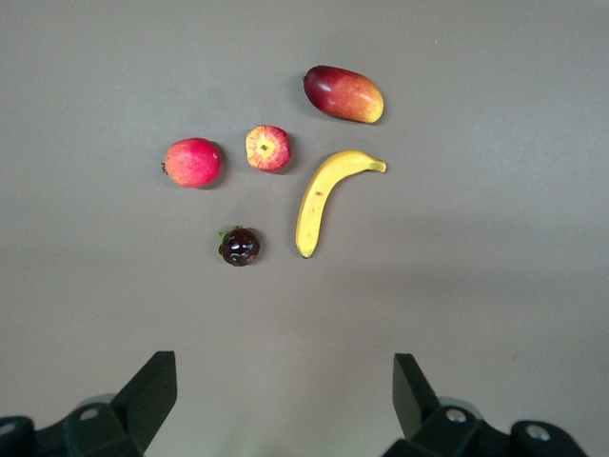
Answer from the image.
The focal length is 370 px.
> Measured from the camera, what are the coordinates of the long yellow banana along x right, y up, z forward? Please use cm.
5.4, 10.2, 55.2
